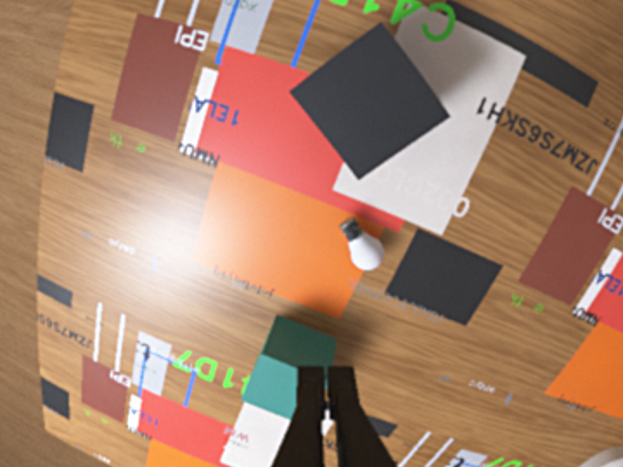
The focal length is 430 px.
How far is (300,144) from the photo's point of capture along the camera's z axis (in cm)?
26.9

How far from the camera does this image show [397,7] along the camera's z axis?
0.229 metres

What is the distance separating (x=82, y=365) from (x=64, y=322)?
0.168 feet

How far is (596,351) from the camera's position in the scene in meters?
0.295

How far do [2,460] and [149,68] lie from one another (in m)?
2.711

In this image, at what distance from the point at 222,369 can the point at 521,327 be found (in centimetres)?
24.3

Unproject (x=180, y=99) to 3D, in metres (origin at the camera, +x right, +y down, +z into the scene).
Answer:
(-0.085, -0.088, 0.267)

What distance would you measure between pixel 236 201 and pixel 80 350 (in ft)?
0.757

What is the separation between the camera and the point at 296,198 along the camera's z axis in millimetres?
282

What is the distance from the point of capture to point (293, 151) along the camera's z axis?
0.889 ft

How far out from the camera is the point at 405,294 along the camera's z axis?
29.8 centimetres

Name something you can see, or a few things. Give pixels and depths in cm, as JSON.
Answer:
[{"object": "cube", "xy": [369, 101], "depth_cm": 20.0}, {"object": "bulb", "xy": [362, 244], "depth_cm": 26.9}]

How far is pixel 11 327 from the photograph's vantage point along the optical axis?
134.9 centimetres

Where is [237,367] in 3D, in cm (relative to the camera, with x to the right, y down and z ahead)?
(-6.1, 11.1, 34.4)

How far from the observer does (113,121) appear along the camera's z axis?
0.913 feet
